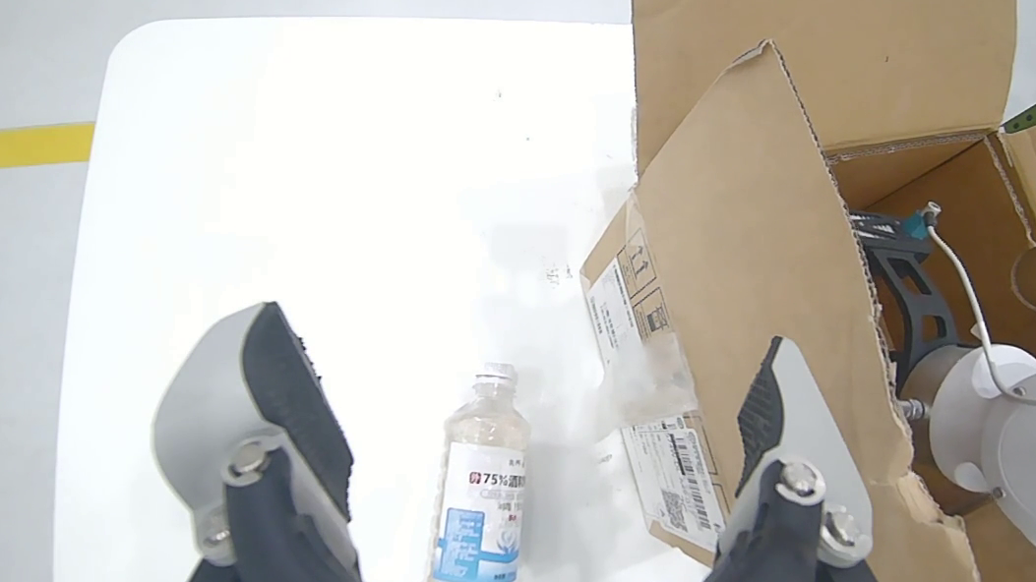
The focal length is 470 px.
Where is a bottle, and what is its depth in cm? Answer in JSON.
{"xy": [474, 547], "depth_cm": 32.7}
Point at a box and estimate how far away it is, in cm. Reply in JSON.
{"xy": [732, 244], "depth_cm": 21.0}
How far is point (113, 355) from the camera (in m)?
0.372
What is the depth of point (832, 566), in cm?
8.2
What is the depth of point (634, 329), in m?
0.333
